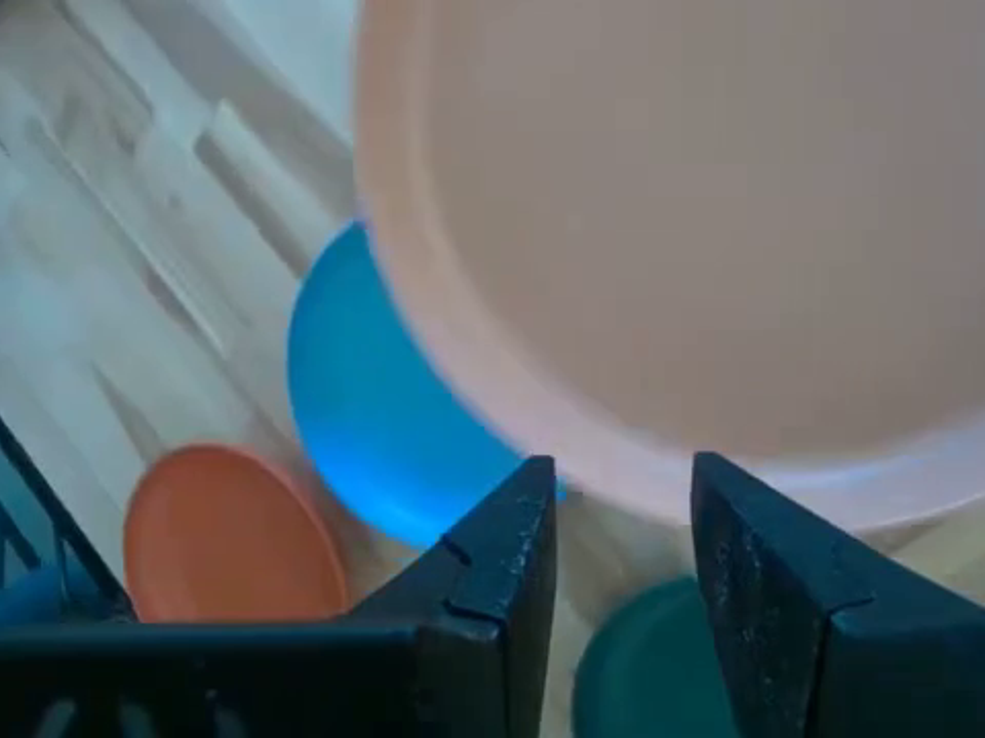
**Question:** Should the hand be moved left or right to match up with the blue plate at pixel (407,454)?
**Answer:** left

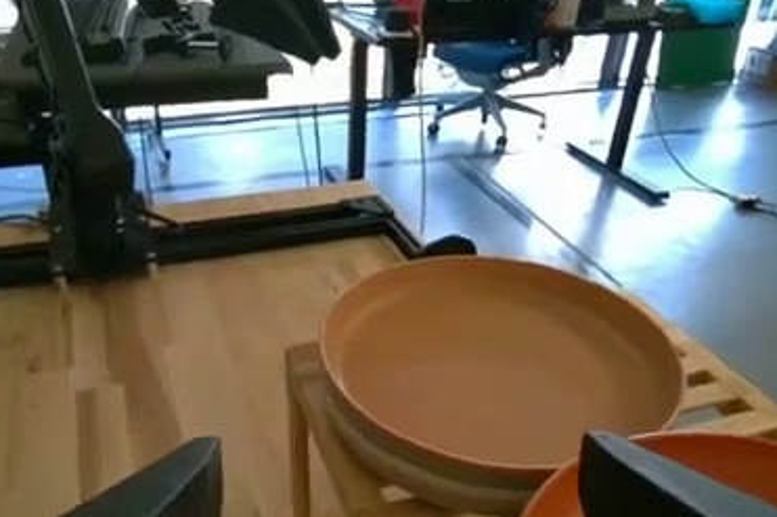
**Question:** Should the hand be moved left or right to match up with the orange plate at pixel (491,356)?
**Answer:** right

